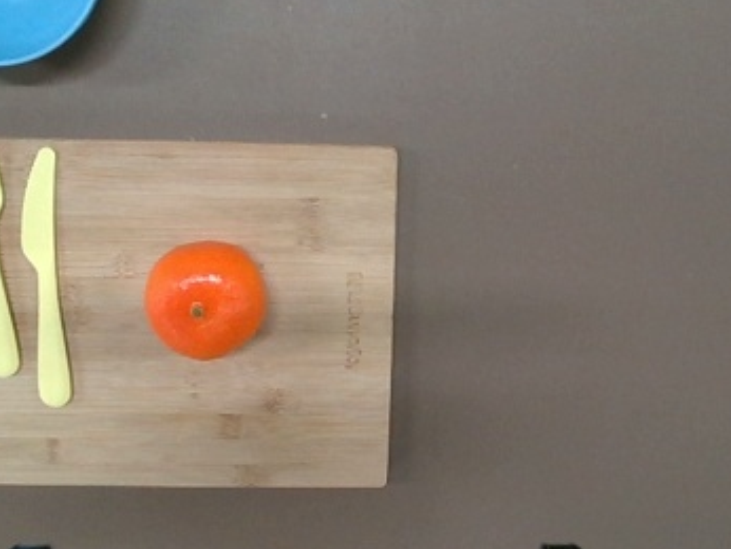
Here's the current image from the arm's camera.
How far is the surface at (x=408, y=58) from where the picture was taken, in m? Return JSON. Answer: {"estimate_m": 0.541}
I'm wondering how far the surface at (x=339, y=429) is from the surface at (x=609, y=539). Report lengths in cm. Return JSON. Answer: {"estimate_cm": 22.2}
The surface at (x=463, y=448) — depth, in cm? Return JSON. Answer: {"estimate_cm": 59.2}
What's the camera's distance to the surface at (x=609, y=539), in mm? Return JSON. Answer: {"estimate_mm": 611}
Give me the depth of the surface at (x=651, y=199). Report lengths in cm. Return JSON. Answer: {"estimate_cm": 56.8}
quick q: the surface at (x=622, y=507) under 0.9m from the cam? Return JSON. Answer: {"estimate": true}
